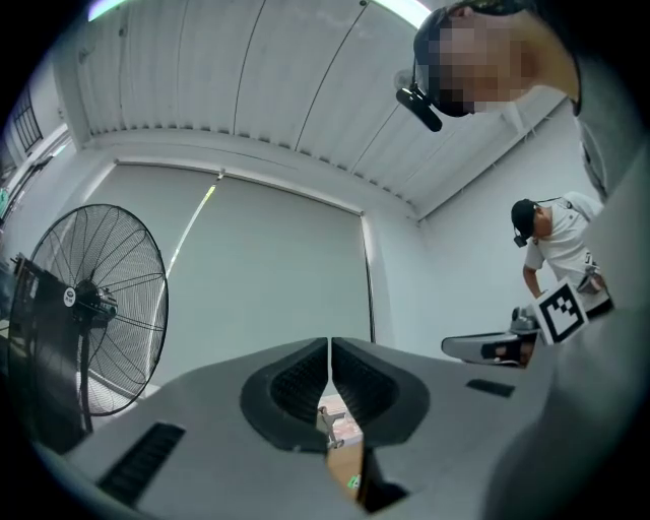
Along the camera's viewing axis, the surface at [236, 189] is 4.6 feet out.
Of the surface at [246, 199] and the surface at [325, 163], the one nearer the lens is the surface at [246, 199].
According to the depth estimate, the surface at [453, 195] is 5.9 feet from the camera.
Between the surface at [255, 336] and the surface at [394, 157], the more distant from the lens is the surface at [394, 157].
